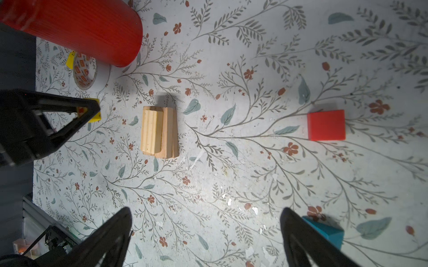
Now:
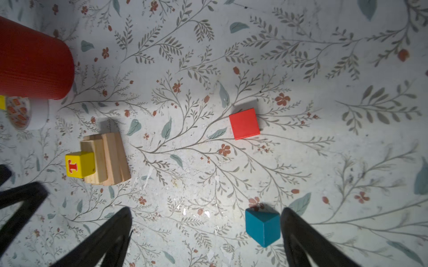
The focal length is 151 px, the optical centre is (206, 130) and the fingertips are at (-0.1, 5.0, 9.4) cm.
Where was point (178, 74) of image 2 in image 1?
[254, 60]
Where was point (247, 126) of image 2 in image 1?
[329, 129]
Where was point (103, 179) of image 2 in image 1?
[157, 151]
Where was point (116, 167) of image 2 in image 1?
[170, 142]
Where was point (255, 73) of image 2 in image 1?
[350, 72]
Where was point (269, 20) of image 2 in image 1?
[383, 15]
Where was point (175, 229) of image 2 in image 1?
[216, 217]
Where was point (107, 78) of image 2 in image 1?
[174, 54]
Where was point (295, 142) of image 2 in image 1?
[384, 157]
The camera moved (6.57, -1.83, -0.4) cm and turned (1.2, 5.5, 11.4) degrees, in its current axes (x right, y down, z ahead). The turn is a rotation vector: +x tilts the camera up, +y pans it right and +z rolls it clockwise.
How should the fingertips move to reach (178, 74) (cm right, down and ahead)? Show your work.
In image 1: (254, 60)
Lens distortion: small
Without the rotation = (254, 60) rotated by (-1.2, -5.5, -11.4) degrees = (224, 59)
Shift in x = 224 - 178 = 46 px
Pixels from centre = 224 - 206 = 18 px
Depth = (focal length * move right - pixels from centre * move ahead) / shift = (151 * 6.57 - 18 * (-0.4)) / 46 = (992.07 - (-7.2)) / 46 = 999.27 / 46 = 21.7 cm
Right of the camera ~ -4.0 cm
Down from the camera ~ -7.6 cm
From the fingertips = (right, down, depth) - fingertips = (-4.0, -7.6, 21.7) - (-0.1, 5.0, 9.4) = (-3.9, -12.6, 12.3) cm
Between the fingers? no
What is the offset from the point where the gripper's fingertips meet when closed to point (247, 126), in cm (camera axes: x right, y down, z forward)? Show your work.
In image 1: (329, 129)
Lens distortion: small
Without the rotation = (329, 129) rotated by (-1.2, -5.5, -11.4) degrees = (304, 111)
Shift in x = 304 - 247 = 57 px
Pixels from centre = 304 - 206 = 98 px
Depth = (focal length * move right - pixels from centre * move ahead) / shift = (151 * 6.57 - 98 * (-0.4)) / 57 = (992.07 - (-39.2)) / 57 = 1031.27 / 57 = 18.1 cm
Right of the camera = (x - centre x) * depth / focal length = (247 - 206) * 18.1 / 151 = 4.9 cm
Down from the camera = (y - centre y) * depth / focal length = (126 - 130) * 18.1 / 151 = -0.5 cm
From the fingertips = (right, down, depth) - fingertips = (4.9, -0.5, 18.1) - (-0.1, 5.0, 9.4) = (5.0, -5.5, 8.7) cm
Between the fingers? no
